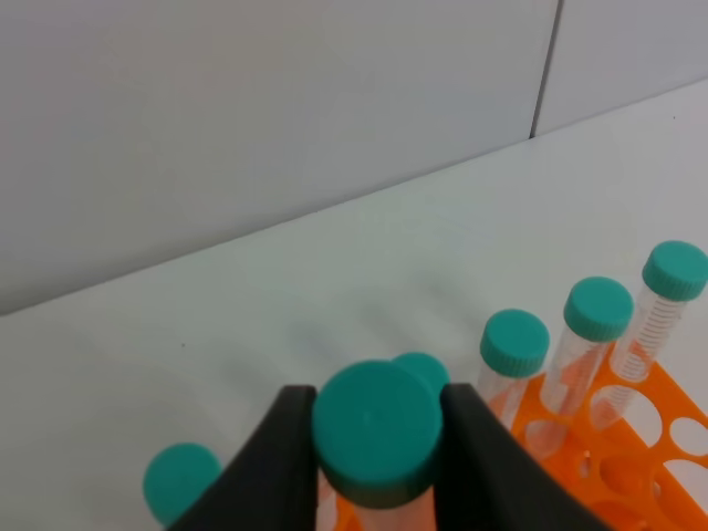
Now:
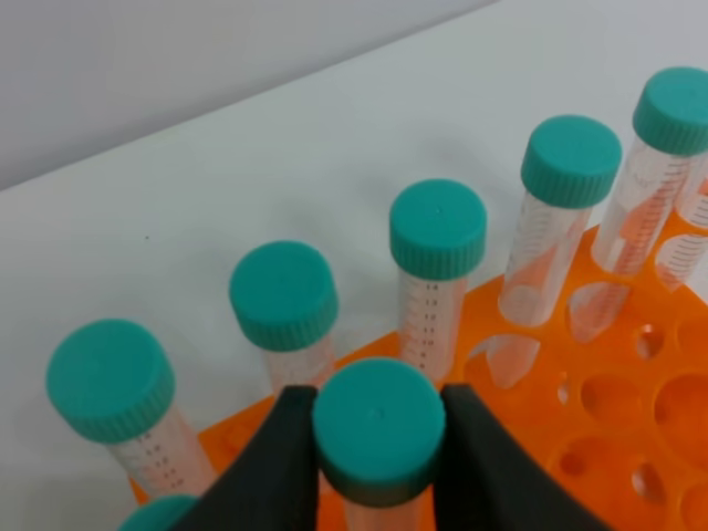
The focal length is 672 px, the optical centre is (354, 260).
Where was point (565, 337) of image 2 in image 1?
hidden
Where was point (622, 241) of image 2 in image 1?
[561, 391]
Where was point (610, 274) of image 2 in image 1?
[552, 414]
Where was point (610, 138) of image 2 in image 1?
[542, 329]
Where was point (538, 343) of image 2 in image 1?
hidden
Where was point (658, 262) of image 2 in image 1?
[594, 404]
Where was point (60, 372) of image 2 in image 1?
[152, 483]
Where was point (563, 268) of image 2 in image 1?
[512, 412]
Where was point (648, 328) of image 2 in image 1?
[582, 458]
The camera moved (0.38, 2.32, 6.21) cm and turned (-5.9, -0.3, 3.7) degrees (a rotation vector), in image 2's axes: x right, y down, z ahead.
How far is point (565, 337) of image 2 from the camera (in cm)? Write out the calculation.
In image 1: hidden, so can't triangulate
Depth by eye: about 19.7 cm
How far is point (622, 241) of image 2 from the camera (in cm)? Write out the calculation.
In image 1: (561, 391)
Lens distortion: small
With the camera's turn undone = (561, 391) rotated by (5.9, 0.3, -3.7) degrees = (568, 307)
Disparity in y = 307 - 241 = 66 px
Pixels from centre = 307 - 260 = 47 px
Depth = (focal length * move down - pixels from centre * move ahead) / disparity = (672 * 2.32 - 47 * 6.21) / 66 = (1559.04 - 291.87) / 66 = 1267.17 / 66 = 19.2 cm
